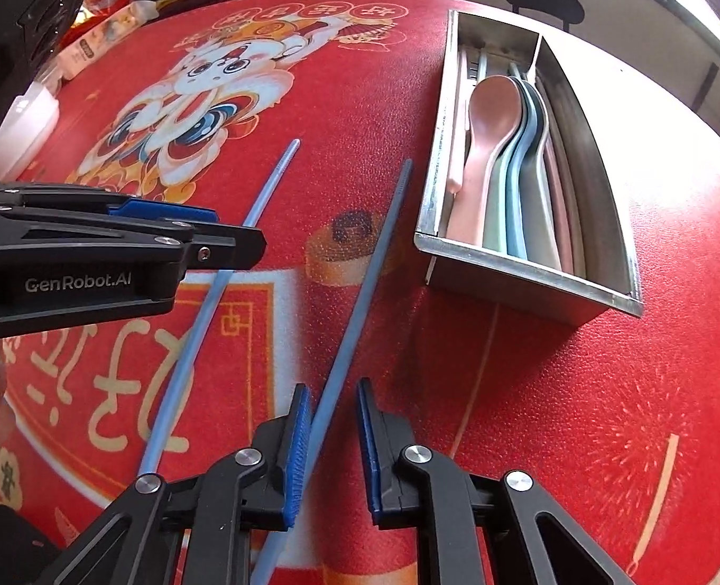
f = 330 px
Query: What is the true 3D distance from the point at (463,269) to the point at (264,267) (inches)? Format: JSON
Result: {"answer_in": 3.6}
Query: Now find how far the point at (406,65) is from the point at (452,483). I need it in inches. Format: JSON
Result: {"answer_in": 11.1}
Query: In this image, which is closer: the point at (406,65) or the point at (452,483)? Format: JSON
Result: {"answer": "point at (452,483)"}
Query: Tell me if the point at (155,230) is beyond 7 inches from the camera. Format: JSON
Result: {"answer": false}
Query: is the point at (463,269) more distant from the lens than the point at (221,501)
Format: JSON
Result: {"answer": true}
Query: Distance, the point at (221,501) to the point at (155,230) (inches)? Format: JSON
Result: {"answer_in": 3.0}
